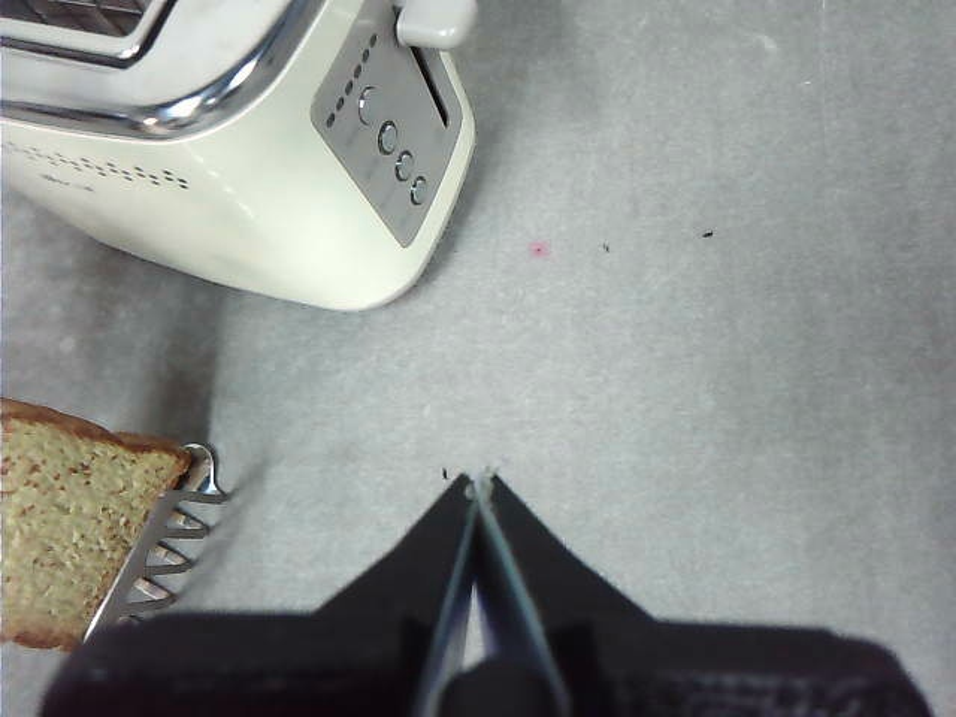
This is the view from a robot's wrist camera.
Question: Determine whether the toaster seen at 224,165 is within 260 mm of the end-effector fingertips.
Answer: yep

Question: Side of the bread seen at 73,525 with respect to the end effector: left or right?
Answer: left

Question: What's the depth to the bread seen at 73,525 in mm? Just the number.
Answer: 308

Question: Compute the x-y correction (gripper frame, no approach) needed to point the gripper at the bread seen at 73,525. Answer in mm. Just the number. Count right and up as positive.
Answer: -189, -111

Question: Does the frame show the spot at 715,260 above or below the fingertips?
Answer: above

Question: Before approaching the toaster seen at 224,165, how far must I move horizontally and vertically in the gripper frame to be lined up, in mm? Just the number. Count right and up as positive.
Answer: -91, 50

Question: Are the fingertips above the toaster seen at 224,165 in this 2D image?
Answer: nope

